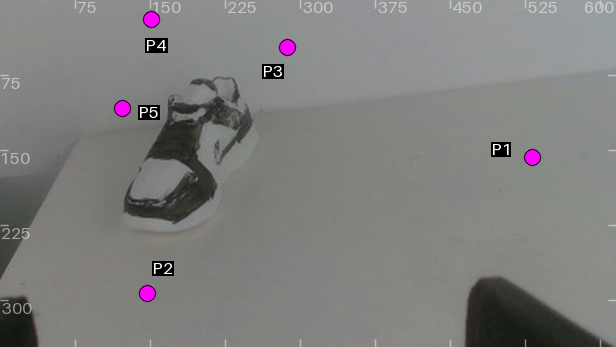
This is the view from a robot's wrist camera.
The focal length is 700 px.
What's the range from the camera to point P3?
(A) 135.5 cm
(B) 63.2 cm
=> B
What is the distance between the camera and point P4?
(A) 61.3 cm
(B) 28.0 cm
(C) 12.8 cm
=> A
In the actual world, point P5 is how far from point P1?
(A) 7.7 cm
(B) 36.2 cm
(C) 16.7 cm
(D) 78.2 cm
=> B
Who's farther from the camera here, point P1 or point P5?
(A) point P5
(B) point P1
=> A
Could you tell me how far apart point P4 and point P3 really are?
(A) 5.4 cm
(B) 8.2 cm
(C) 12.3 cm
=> C
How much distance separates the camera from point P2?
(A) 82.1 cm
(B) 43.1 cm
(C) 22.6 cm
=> B
